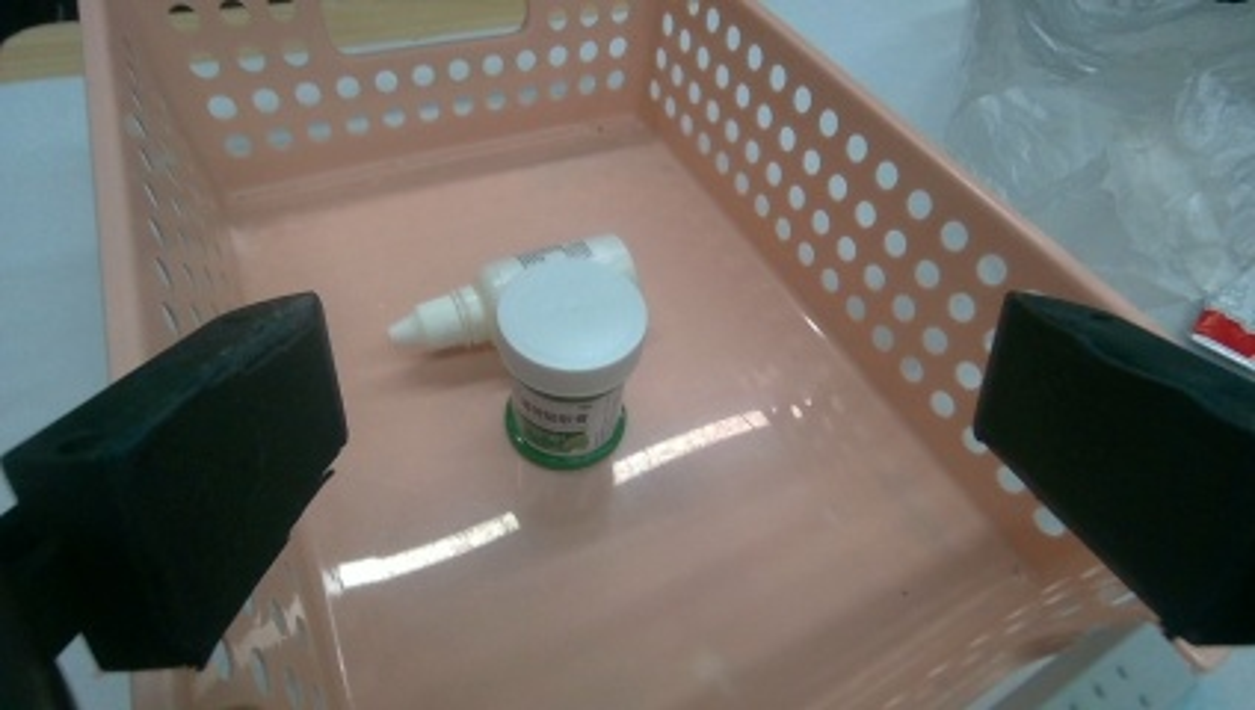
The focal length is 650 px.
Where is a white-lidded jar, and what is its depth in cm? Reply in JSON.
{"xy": [572, 315], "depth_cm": 17.3}
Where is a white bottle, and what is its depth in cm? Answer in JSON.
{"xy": [451, 320], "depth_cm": 20.8}
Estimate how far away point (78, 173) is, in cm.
26.1
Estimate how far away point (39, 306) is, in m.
0.222
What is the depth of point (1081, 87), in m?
0.381
